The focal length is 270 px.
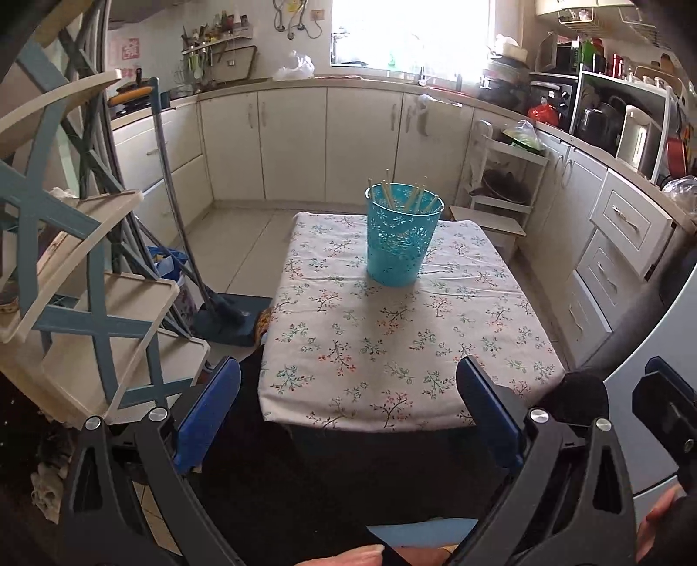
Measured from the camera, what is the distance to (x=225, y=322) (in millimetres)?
852

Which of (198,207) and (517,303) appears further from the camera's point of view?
(198,207)

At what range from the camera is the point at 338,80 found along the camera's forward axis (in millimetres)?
1034

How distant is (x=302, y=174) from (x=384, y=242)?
115.4 cm

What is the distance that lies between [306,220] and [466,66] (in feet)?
5.514

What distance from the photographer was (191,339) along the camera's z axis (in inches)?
18.82

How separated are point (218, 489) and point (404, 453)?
0.468 meters

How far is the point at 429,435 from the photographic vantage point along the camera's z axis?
57.9 centimetres

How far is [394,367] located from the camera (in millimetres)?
369

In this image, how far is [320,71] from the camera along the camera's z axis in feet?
4.549

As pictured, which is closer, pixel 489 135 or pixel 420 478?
pixel 420 478

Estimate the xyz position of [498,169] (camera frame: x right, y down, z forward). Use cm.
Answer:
(80.8, -60.9, 117.3)

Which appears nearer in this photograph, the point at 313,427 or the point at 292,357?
the point at 313,427

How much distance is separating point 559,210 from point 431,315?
1017mm

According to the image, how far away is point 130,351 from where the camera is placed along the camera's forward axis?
0.264 m

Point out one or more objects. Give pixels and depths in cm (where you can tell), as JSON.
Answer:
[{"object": "turquoise perforated basket", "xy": [403, 237], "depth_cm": 41.9}, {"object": "floral tablecloth", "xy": [392, 348], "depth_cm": 39.4}, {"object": "table", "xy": [514, 305], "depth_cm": 46.7}, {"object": "tiered shelf rack", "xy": [87, 283]}, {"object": "mop", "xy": [174, 209], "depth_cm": 51.2}]

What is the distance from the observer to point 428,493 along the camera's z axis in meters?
0.458

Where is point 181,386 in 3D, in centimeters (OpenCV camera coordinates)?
(-27.8, 17.3, 36.4)
